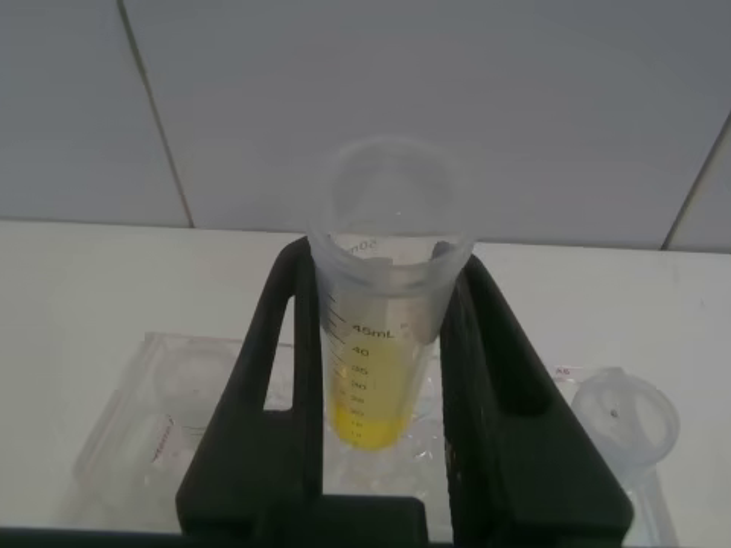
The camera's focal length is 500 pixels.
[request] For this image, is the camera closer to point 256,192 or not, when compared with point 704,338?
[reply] No.
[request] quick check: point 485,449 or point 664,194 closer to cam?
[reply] Point 485,449.
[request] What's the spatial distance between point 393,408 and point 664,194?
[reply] 0.33m.
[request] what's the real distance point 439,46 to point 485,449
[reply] 0.30m.
